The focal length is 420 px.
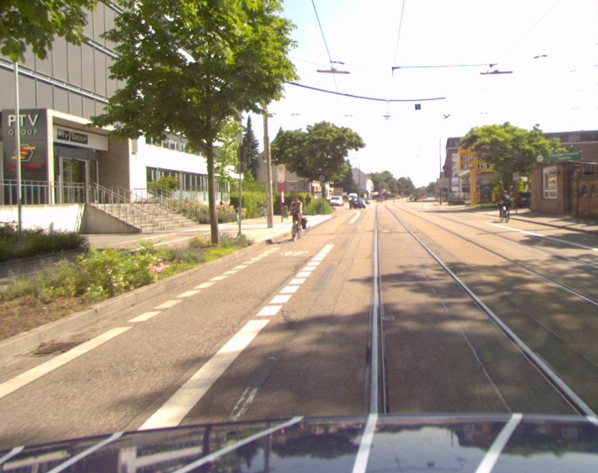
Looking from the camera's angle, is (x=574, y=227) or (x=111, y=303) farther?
(x=574, y=227)

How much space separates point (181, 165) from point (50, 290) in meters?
32.3

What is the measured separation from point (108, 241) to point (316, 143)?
84.2ft

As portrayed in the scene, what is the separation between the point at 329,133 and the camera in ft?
138

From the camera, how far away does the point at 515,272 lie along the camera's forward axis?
8.44 meters

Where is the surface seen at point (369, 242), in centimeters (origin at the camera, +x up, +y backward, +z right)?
(-22, -1507, 261)

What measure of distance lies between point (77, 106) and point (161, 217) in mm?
7941

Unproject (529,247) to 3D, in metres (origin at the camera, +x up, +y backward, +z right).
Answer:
(-0.38, -12.07, 7.10)

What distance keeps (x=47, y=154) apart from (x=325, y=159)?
81.6 feet

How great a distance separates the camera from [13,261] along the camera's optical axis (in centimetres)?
1241

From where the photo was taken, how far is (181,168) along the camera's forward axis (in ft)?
127

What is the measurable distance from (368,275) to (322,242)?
23.6 feet

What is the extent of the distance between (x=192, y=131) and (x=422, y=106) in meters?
12.8

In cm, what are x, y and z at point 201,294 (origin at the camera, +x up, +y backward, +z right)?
(-105, -858, -173)

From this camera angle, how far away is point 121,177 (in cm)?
2672

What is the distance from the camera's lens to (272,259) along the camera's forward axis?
12.7 m

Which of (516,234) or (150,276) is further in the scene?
(516,234)

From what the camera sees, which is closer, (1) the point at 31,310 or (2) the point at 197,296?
(1) the point at 31,310

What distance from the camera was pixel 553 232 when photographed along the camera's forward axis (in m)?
17.0

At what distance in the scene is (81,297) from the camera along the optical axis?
25.4ft

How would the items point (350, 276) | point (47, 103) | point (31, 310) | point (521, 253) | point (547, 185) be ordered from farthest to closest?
point (547, 185) > point (47, 103) > point (521, 253) > point (350, 276) > point (31, 310)

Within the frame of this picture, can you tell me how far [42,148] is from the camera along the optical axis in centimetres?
2057

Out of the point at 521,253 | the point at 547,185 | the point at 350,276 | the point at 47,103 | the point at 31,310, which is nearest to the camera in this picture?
the point at 31,310
